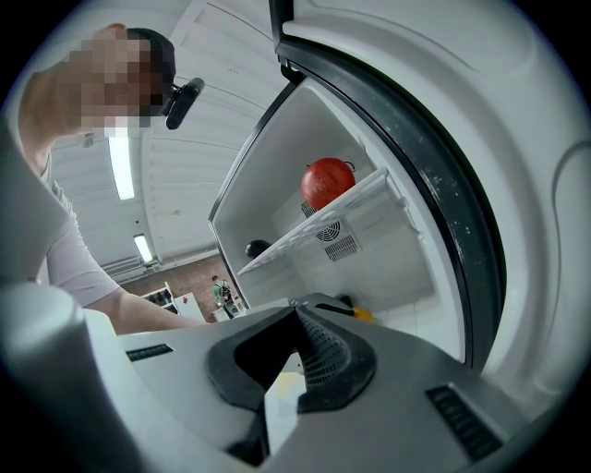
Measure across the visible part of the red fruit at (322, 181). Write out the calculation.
Actual span ≈ 7.3 cm
Opposite edges: (303, 196), (347, 164)
Span in the image = √((347 - 303)² + (196 - 164)²) = 54 px
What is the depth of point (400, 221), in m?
0.261
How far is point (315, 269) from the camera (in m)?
0.419
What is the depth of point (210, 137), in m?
1.403
